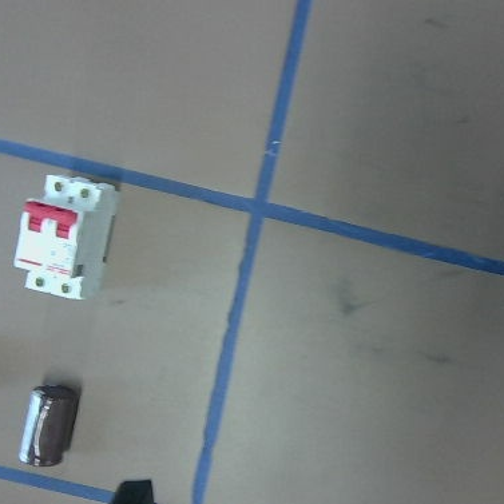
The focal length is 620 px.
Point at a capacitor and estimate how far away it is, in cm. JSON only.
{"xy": [50, 420], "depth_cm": 44.7}
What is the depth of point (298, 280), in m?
0.455
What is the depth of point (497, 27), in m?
0.437
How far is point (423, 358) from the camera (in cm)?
45.7
